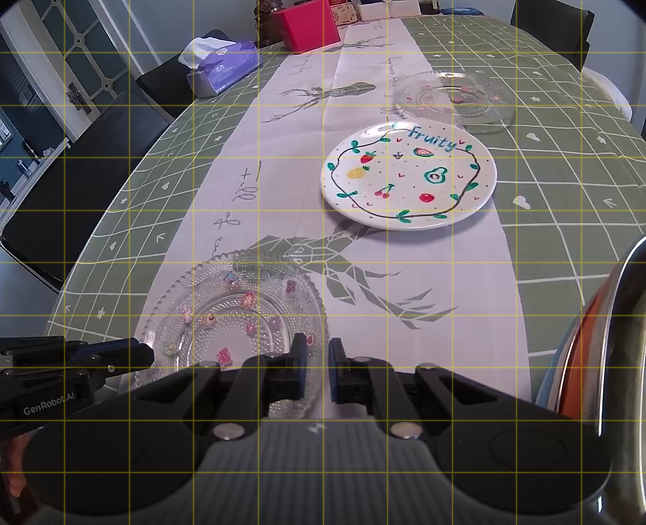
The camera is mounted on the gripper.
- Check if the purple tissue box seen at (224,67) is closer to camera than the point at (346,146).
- No
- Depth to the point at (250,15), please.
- 768 millimetres
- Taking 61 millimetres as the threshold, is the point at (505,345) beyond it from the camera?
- Yes
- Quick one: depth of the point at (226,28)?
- 817 millimetres
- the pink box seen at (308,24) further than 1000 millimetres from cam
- No
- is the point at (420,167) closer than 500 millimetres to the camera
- Yes
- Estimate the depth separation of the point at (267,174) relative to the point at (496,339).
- 153 millimetres
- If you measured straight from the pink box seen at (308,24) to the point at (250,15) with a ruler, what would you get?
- 471 millimetres
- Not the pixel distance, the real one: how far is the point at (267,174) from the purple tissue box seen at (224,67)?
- 439 millimetres
